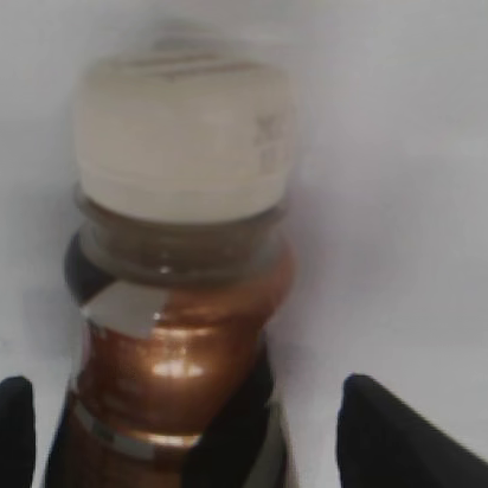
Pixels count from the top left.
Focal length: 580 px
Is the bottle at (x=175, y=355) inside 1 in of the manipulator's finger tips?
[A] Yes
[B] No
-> B
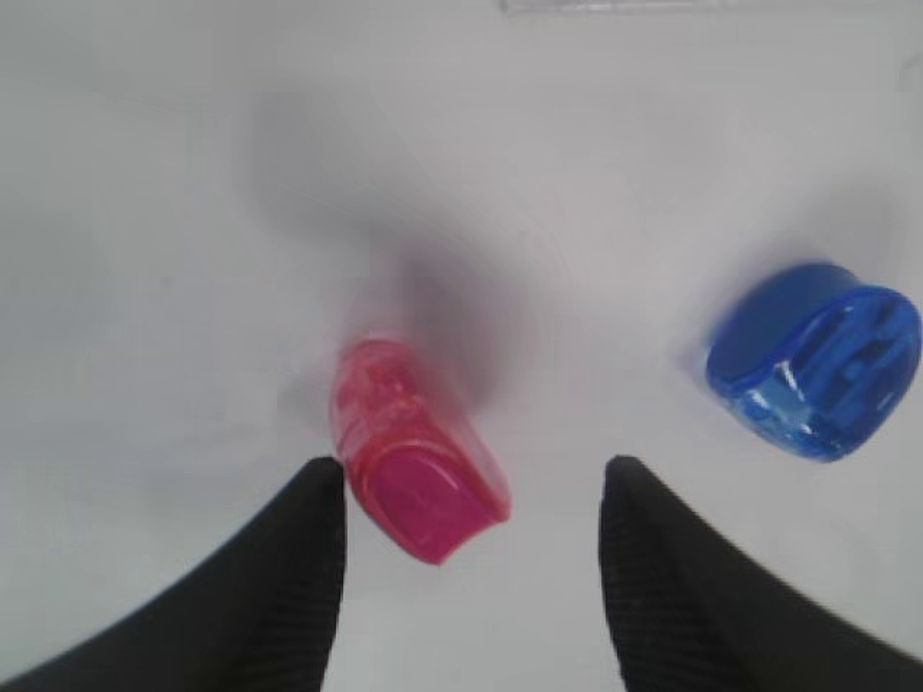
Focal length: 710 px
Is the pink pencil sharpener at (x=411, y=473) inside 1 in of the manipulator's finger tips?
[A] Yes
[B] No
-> A
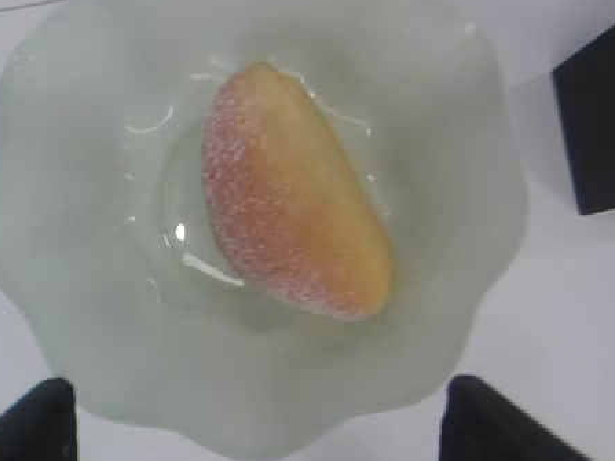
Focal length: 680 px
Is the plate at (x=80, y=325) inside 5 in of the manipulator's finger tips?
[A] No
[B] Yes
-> A
